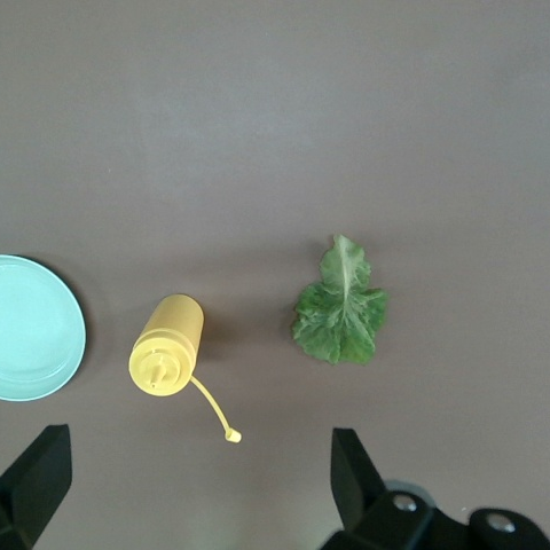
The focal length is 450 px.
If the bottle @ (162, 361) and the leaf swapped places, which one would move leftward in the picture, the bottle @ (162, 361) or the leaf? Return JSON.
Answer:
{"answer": "the leaf"}
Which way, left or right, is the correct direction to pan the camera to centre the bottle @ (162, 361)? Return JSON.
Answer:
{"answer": "left"}
